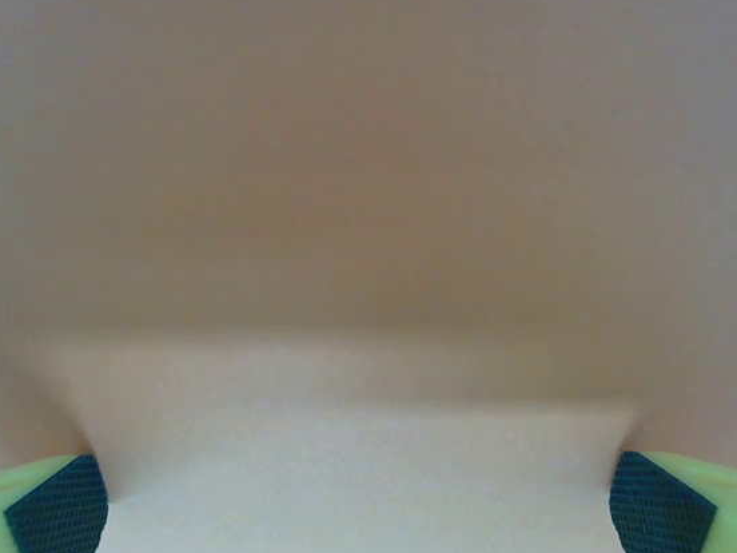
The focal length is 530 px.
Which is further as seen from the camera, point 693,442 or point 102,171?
point 693,442

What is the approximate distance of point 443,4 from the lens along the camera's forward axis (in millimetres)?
62

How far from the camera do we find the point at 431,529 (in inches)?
3.96

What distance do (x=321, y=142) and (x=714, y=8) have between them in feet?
0.162

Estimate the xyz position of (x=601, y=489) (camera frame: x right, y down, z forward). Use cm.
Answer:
(4.3, 3.9, 9.8)

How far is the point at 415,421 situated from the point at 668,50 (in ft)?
0.210

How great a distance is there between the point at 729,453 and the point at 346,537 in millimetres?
72

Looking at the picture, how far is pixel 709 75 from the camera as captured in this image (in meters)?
0.067

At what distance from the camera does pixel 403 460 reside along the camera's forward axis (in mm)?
92

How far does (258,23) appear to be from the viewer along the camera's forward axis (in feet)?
0.203

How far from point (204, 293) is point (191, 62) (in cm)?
3.2

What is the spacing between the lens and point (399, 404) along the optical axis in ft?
0.286

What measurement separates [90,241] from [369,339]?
4.3cm

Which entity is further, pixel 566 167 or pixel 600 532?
pixel 600 532

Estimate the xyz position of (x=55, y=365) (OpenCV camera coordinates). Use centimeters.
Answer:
(-5.0, 1.4, 8.1)

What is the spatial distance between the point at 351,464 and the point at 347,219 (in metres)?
0.046

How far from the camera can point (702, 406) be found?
0.090 meters

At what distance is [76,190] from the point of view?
0.069 meters

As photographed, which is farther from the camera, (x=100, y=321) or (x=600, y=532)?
(x=600, y=532)

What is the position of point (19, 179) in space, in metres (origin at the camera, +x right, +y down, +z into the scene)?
(-0.047, -0.013, 0.069)

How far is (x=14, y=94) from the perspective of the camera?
0.064m
